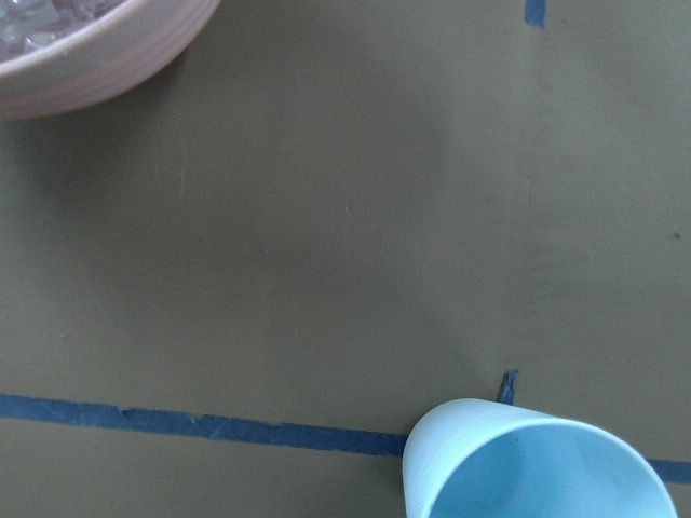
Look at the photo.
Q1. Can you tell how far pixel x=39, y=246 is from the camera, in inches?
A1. 8 in.

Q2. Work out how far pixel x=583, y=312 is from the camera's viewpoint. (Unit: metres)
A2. 0.23 m.

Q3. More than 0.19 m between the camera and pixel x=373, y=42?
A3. Yes.

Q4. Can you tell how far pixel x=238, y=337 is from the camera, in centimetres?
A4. 22 cm.

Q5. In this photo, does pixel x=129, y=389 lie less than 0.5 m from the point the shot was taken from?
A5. Yes.

